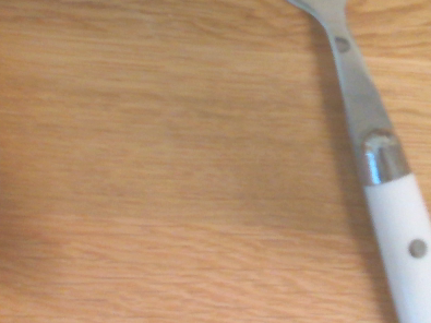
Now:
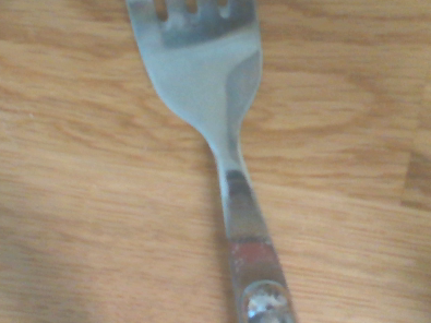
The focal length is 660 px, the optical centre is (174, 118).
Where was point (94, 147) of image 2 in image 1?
[222, 38]
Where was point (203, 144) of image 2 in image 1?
[311, 27]
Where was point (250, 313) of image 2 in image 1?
[367, 153]
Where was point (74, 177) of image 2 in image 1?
[208, 63]
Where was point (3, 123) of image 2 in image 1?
[148, 23]
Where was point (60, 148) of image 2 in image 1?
[195, 41]
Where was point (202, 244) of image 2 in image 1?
[316, 111]
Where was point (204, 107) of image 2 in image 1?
out of view
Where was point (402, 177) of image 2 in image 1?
out of view
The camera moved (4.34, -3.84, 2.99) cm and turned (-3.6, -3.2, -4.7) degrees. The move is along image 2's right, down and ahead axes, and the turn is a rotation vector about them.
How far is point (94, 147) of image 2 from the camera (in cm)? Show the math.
Same point in image 1: (222, 38)
Lens distortion: small
With the camera's turn undone = (222, 38) rotated by (3.6, 3.2, 4.7) degrees = (268, 1)
Shift in x = 268 - 94 = 174 px
Pixels from centre = 268 - 174 = 94 px
Depth = (focal length * move right - pixels from centre * move ahead) / shift = (660 * 4.34 - 94 * 2.99) / 174 = (2864.4 - 281.06) / 174 = 2583.34 / 174 = 14.8 cm
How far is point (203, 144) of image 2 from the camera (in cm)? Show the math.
Same point in image 1: (311, 27)
Lens distortion: small
With the camera's turn undone = (311, 27) rotated by (3.6, 3.2, 4.7) degrees = (360, -4)
Shift in x = 360 - 203 = 157 px
Pixels from centre = 360 - 174 = 186 px
Depth = (focal length * move right - pixels from centre * move ahead) / shift = (660 * 4.34 - 186 * 2.99) / 157 = (2864.4 - 556.14) / 157 = 2308.26 / 157 = 14.7 cm
